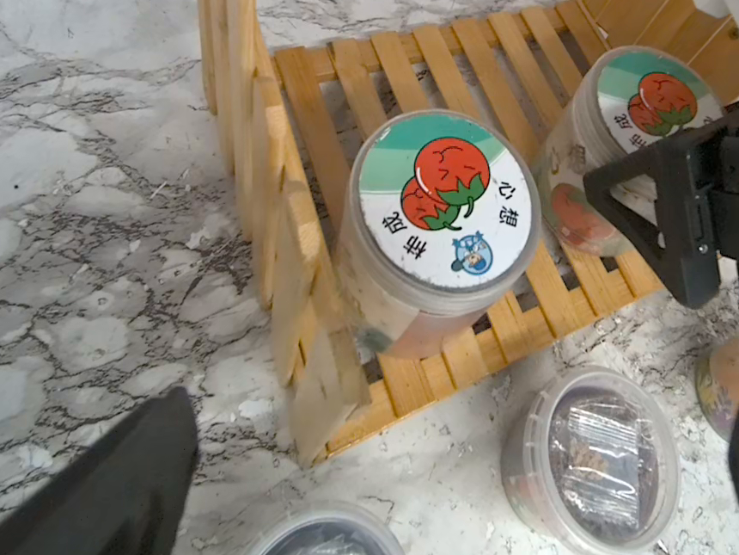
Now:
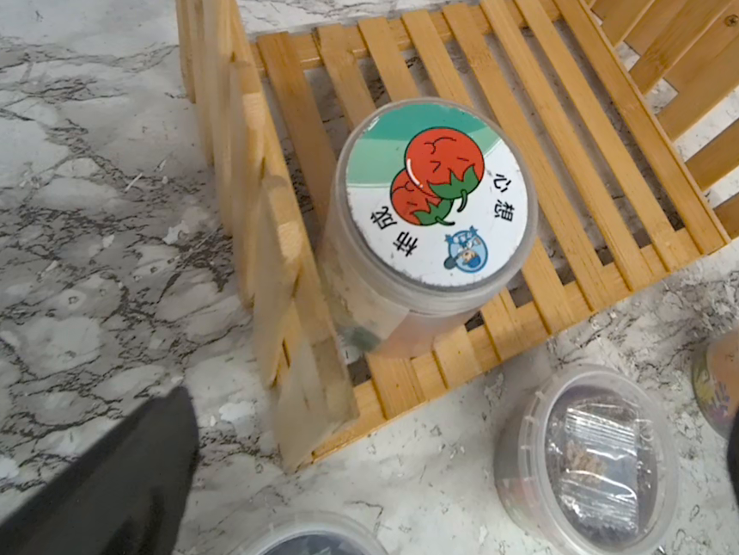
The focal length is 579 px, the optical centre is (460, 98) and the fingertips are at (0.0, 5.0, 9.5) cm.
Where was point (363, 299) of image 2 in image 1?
[375, 301]
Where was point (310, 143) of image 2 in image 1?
[325, 153]
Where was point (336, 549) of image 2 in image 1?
[349, 537]
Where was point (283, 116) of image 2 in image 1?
[299, 127]
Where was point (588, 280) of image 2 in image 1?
[592, 286]
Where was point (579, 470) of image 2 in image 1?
[582, 466]
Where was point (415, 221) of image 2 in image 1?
[424, 226]
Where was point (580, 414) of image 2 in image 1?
[583, 413]
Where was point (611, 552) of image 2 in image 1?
[612, 546]
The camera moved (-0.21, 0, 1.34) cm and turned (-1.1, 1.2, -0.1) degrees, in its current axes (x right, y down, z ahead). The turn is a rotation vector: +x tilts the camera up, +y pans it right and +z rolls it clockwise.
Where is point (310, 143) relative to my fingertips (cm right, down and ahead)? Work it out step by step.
Same point in image 1: (325, 153)
Lens distortion: small
With the camera's turn undone = (325, 153) rotated by (1.1, -1.2, 0.1) degrees = (312, 142)
Parallax in x = 312 - 310 = 2 px, too small to triangulate
Depth ~ 32.2 cm
Right of the camera ~ -8.3 cm
Down from the camera ~ 2.3 cm
From the fingertips = (right, down, depth) - fingertips = (-8.3, 2.3, 32.2) - (0.0, 5.0, 9.5) = (-8.3, -2.7, 22.7) cm
Would the fingertips close on that exact spot? no
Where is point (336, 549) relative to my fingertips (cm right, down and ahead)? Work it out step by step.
Same point in image 1: (349, 537)
Lens distortion: small
With the camera's turn undone = (349, 537) rotated by (1.1, -1.2, 0.1) degrees = (337, 521)
Parallax in y = 521 - 549 = -28 px
Pixels from centre = 521 - 98 = 423 px
Depth = (focal length * move down - pixels from centre * move ahead) / parallax = (579 * 0 - 423 * 1.34) / (-28) = (0 - 566.82) / (-28) = -566.82 / (-28) = 20.2 cm
Right of the camera ~ -4.4 cm
Down from the camera ~ 14.7 cm
From the fingertips = (right, down, depth) - fingertips = (-4.4, 14.7, 20.2) - (0.0, 5.0, 9.5) = (-4.4, 9.7, 10.7) cm
Would the fingertips close on that exact spot? no
